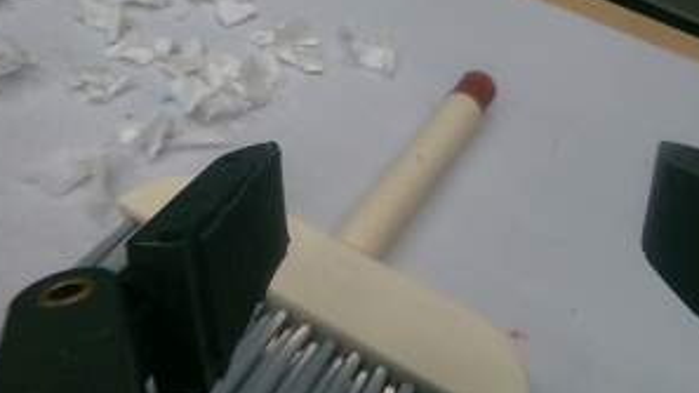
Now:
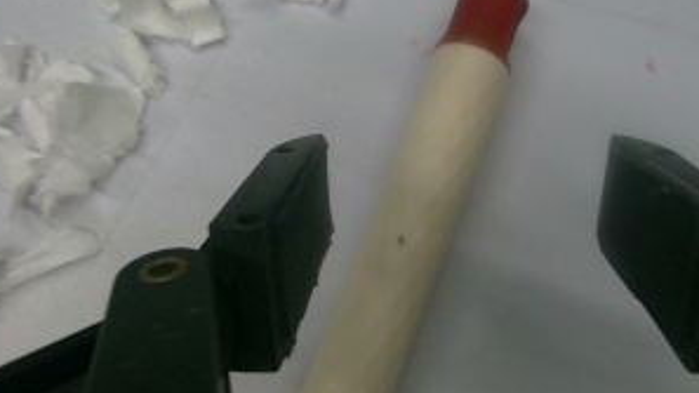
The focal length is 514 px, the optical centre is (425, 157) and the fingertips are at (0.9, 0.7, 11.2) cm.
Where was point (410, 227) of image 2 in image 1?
[424, 153]
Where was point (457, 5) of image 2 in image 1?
[460, 81]
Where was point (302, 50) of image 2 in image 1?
[367, 88]
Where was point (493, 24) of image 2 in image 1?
[479, 91]
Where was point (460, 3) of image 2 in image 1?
[461, 80]
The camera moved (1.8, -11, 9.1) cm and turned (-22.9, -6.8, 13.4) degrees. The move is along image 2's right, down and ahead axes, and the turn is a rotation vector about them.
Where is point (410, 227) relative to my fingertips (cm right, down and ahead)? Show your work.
Same point in image 1: (424, 153)
Lens distortion: small
Corrected for the turn = (424, 153) rotated by (22.9, 6.8, -13.4) degrees = (461, -71)
Parallax in y = -71 - 227 = -298 px
Pixels from centre = -71 - 157 = -228 px
Depth = (focal length * move down - pixels from centre * move ahead) / parallax = (514 * (-11) - (-228) * 9.1) / (-298) = (-5654 - (-2074.8)) / (-298) = -3579.2 / (-298) = 12.0 cm
Right of the camera = (x - centre x) * depth / focal length = (410 - 425) * 12.0 / 514 = -0.4 cm
Down from the camera = (y - centre y) * depth / focal length = (227 - 157) * 12.0 / 514 = 1.6 cm
Offset = (right, down, depth) - fingertips = (-0.4, 1.6, 12.0) - (0.9, 0.7, 11.2) = (-1.3, 0.9, 0.8) cm
Between the fingers? maybe
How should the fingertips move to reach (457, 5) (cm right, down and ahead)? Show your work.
Same point in image 1: (460, 81)
Lens distortion: small
Corrected for the turn = (460, 81) rotated by (22.9, 6.8, -13.4) degrees = (484, -173)
Parallax in y = -173 - 5 = -178 px
Pixels from centre = -173 - 157 = -330 px
Depth = (focal length * move down - pixels from centre * move ahead) / parallax = (514 * (-11) - (-330) * 9.1) / (-178) = (-5654 - (-3003)) / (-178) = -2651 / (-178) = 14.9 cm
Right of the camera = (x - centre x) * depth / focal length = (457 - 425) * 14.9 / 514 = 0.9 cm
Down from the camera = (y - centre y) * depth / focal length = (5 - 157) * 14.9 / 514 = -4.4 cm
Offset = (right, down, depth) - fingertips = (0.9, -4.4, 14.9) - (0.9, 0.7, 11.2) = (0.0, -5.1, 3.7) cm
Between the fingers? no
